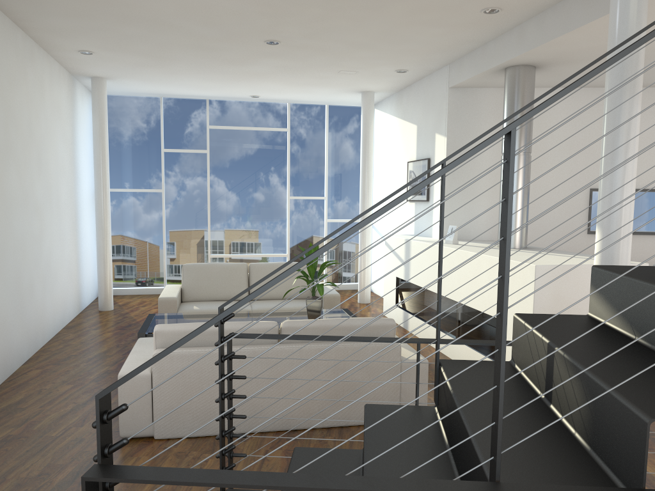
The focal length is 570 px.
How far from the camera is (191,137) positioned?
700cm

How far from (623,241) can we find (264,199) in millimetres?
5268

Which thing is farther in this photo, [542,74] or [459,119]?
[459,119]

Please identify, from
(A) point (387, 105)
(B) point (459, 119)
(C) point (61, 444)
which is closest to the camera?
(C) point (61, 444)

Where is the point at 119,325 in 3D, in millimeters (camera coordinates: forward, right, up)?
(5340, -1955, -610)

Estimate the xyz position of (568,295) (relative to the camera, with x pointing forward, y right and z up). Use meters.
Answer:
(3.27, 1.39, -0.20)

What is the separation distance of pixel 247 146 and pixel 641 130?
14.3ft

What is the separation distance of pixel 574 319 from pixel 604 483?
796 mm

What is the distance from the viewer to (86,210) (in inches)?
247

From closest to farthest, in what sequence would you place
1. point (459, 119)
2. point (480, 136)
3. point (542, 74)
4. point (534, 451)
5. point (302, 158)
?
point (534, 451), point (480, 136), point (542, 74), point (459, 119), point (302, 158)

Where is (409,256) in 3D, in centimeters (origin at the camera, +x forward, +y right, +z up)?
(519, 75, 3)

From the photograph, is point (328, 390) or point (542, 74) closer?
point (328, 390)

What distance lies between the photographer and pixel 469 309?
403 centimetres

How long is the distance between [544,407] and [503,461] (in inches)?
14.8

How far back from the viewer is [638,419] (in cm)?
102

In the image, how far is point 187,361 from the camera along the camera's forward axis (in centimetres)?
280

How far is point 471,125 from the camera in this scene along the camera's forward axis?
5072 millimetres

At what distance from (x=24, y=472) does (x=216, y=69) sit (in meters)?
3.95

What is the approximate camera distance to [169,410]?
2813mm

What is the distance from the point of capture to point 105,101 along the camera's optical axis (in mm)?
5802

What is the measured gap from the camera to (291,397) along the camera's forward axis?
2931 millimetres

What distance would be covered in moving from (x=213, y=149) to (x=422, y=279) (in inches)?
137
